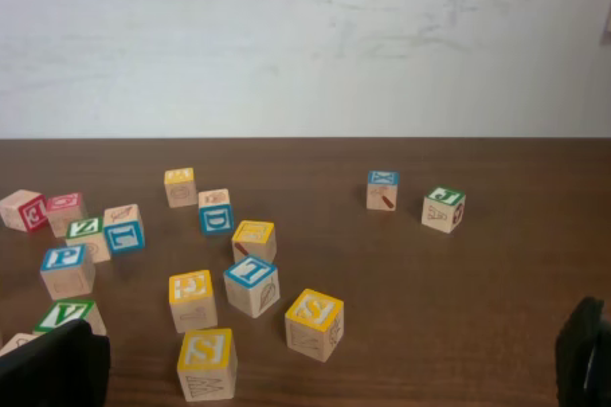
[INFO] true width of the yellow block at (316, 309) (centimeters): 3.0
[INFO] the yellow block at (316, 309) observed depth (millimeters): 294
